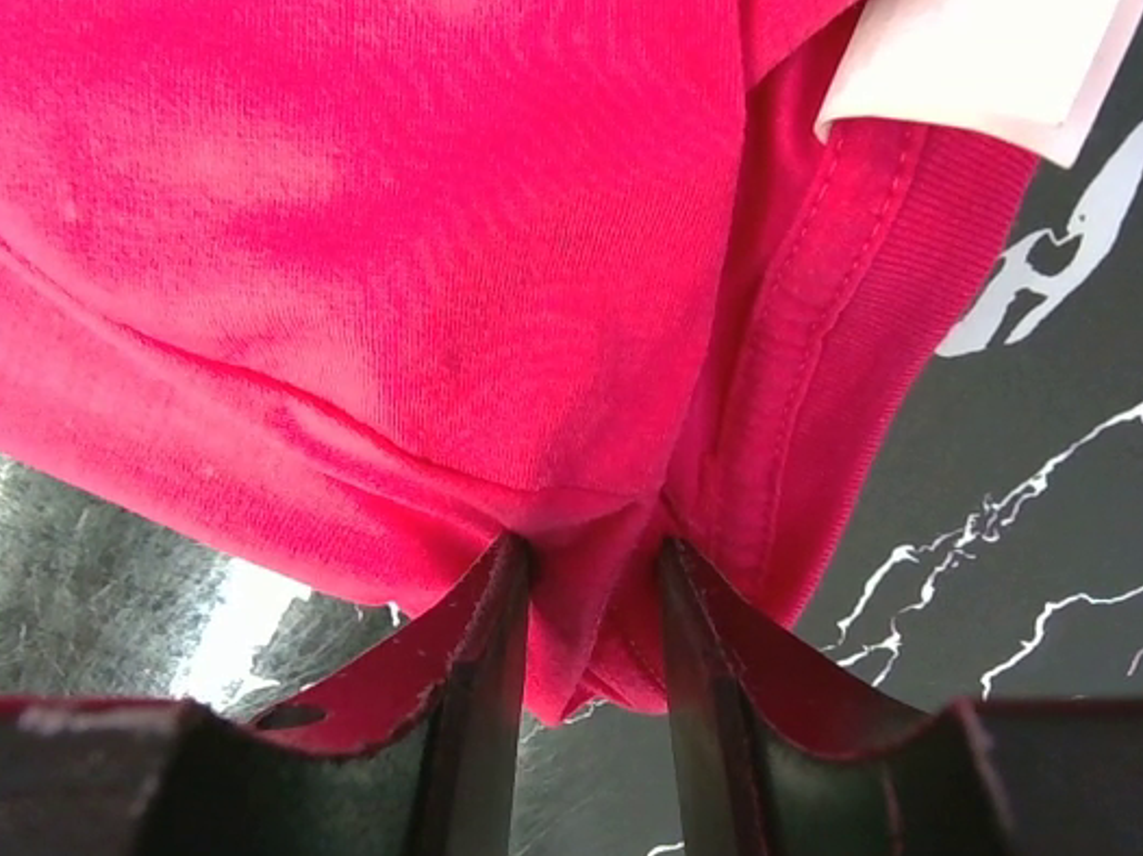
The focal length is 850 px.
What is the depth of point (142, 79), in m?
0.102
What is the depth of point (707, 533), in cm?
14.1
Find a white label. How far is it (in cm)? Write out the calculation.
Location: (1000, 33)
Endpoints: (866, 10), (1129, 41)
Size in the image = sqrt((1129 - 866)^2 + (41 - 10)^2) = 265 px
True size: about 2.8 cm
Distance from the camera = focal length * true size / size in the image = 850 * 2.8 / 265 = 9.0 cm
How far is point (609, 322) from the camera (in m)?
0.118
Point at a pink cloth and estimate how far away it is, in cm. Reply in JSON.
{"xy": [363, 244], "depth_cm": 11.1}
